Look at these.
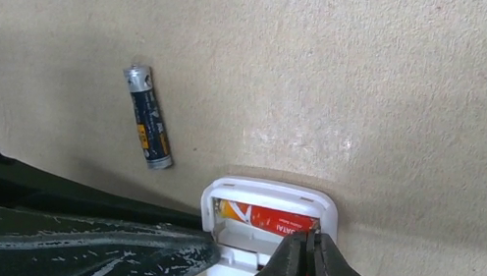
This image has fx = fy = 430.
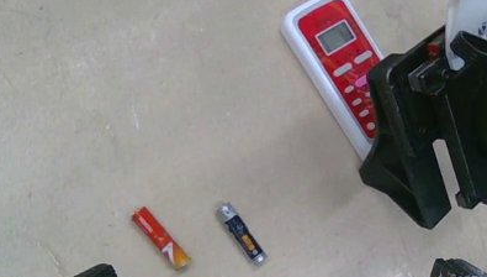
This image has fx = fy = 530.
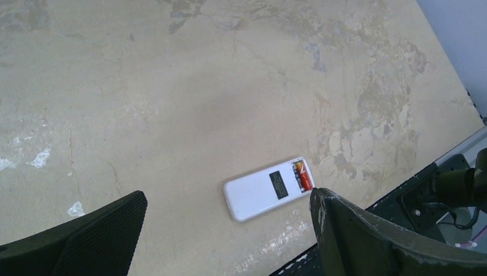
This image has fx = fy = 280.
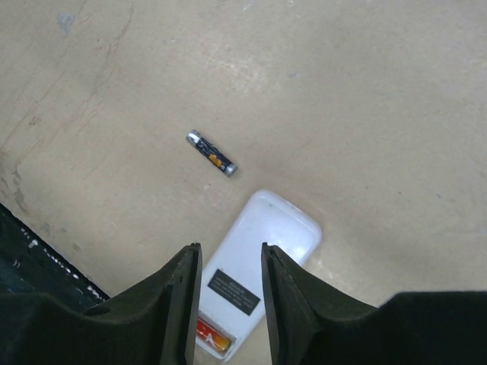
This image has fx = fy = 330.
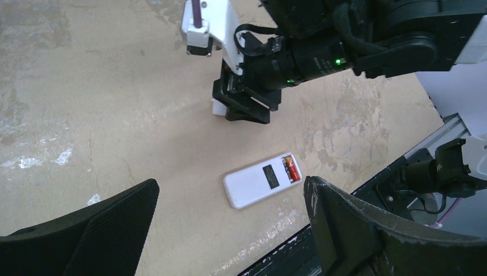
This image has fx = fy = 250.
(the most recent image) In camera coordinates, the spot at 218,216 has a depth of fourteen inches.
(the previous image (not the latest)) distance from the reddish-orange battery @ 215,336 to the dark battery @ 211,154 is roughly five inches
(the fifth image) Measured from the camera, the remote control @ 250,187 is fifteen inches away.
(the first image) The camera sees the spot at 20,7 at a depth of eight inches.
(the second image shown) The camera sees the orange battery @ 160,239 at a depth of twelve inches.
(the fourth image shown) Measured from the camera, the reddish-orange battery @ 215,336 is ten inches away.
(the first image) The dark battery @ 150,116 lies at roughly seven inches from the camera.
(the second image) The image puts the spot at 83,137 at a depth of thirteen inches.
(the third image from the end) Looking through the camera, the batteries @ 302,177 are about sixteen inches away.
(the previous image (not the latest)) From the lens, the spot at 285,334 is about three inches away.
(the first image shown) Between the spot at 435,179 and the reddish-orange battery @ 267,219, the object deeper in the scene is the reddish-orange battery @ 267,219.
